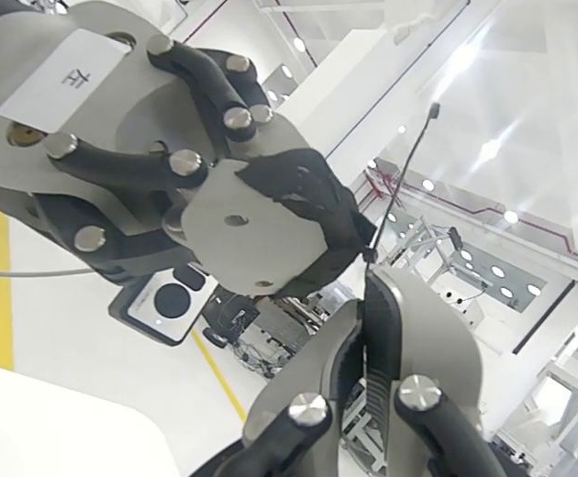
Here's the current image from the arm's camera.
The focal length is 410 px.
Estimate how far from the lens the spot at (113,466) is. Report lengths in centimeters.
Roughly 49.4 cm from the viewpoint.
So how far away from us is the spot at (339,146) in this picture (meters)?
Around 5.021 m.
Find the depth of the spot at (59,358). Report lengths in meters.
1.949 m.
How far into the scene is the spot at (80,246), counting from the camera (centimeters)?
Close to 12.5 cm.
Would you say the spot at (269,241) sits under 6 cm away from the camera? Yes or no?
No.
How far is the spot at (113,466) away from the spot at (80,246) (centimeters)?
I'd say 48.1 cm.
